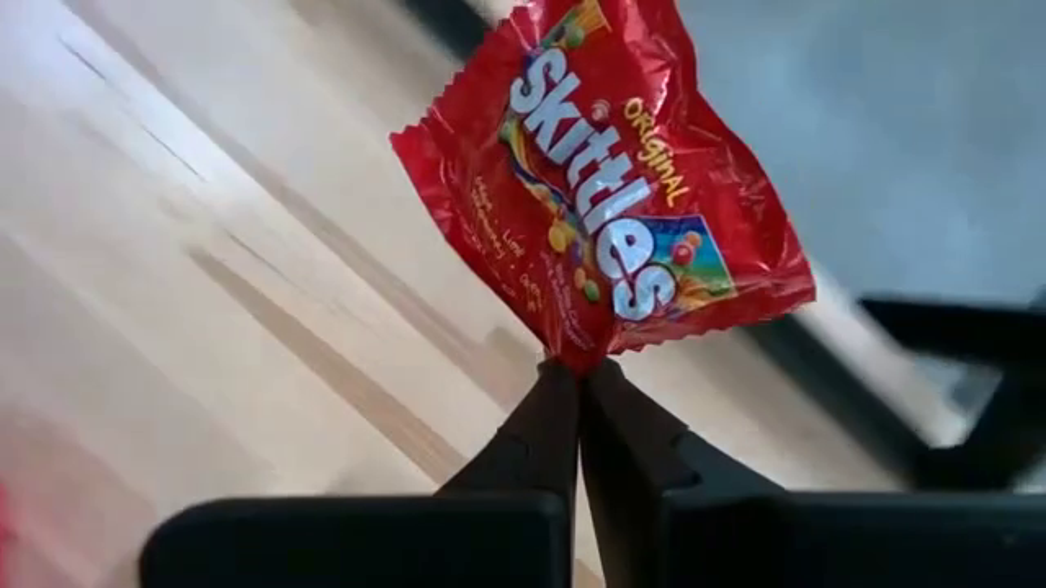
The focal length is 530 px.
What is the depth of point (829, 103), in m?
0.718
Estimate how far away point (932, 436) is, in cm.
21.7
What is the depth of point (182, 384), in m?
0.214
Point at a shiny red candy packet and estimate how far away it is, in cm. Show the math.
Pixel: (594, 187)
Edges: (465, 260), (723, 122)
Size in the image = sqrt((723 - 465)**2 + (260 - 122)**2) = 293 px
True size ~ 5.4 cm
Distance = focal length * true size / size in the image = 530 * 5.4 / 293 = 9.8 cm
